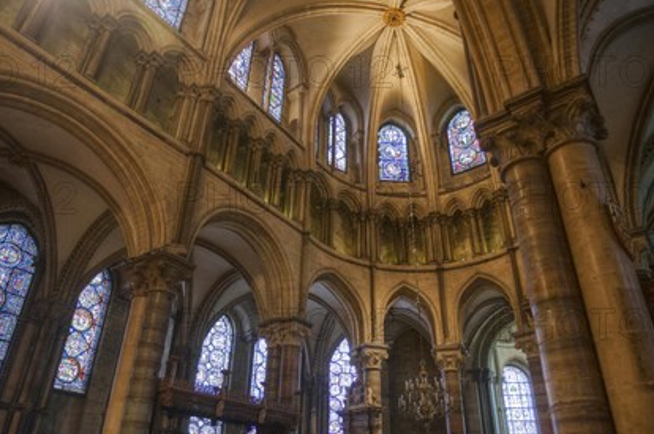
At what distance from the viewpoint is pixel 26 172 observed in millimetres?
12270

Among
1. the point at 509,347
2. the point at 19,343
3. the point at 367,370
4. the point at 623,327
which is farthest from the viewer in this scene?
the point at 509,347

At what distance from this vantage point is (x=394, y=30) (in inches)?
705

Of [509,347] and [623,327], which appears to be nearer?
[623,327]

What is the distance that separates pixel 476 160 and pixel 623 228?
13124mm

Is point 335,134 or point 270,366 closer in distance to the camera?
point 270,366

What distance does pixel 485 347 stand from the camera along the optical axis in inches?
816

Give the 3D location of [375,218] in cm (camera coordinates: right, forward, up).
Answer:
(181, 1741, -9)

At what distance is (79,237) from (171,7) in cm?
696

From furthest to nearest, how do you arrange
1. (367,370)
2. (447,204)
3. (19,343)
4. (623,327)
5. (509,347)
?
1. (509,347)
2. (447,204)
3. (367,370)
4. (19,343)
5. (623,327)

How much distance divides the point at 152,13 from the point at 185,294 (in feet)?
29.9

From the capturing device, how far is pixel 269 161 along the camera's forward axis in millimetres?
14605

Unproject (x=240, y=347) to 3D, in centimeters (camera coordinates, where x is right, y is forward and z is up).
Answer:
(-361, 1936, -553)

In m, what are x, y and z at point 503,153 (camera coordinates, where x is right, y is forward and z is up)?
(2.50, 6.63, 0.89)

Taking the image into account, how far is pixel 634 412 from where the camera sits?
4364 mm

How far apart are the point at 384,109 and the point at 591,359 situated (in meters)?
16.6

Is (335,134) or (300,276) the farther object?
(335,134)

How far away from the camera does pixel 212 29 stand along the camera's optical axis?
1301 cm

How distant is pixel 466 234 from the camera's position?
1703cm

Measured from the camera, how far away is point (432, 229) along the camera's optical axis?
17409 millimetres

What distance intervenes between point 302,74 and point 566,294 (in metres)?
14.2

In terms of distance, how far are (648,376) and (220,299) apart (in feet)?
49.0

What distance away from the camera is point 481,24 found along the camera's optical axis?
7634 mm
